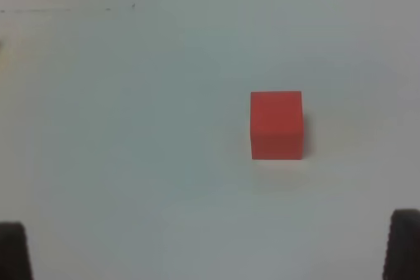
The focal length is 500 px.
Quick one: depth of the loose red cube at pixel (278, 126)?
The depth is 15.1 in.
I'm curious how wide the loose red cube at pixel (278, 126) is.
It measures about 1.6 in.
